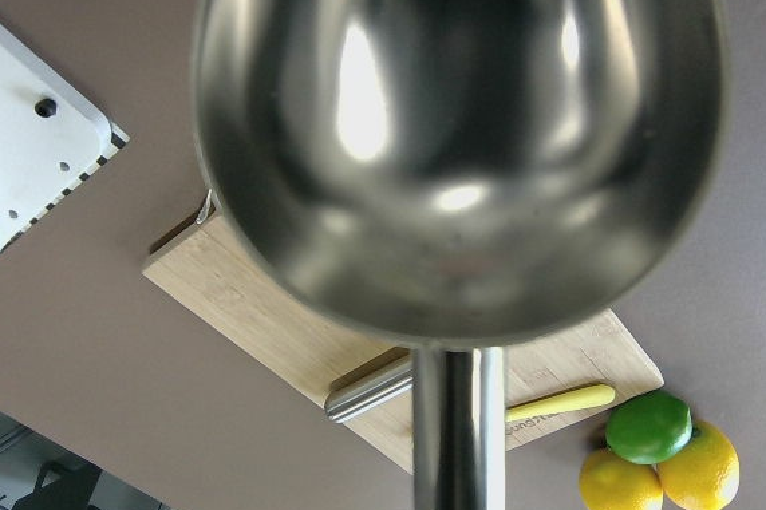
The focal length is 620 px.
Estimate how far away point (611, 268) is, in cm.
10.6
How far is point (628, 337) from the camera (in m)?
0.460
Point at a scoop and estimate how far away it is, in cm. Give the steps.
Position in the image: (460, 97)
Endpoints: (229, 218), (687, 218)
Apparent size = 687 - 229 = 458 px
Actual size ≈ 8.6 cm
Distance = focal length × actual size / apparent size = 620 × 8.6 / 458 = 11.6 cm
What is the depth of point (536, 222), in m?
0.108
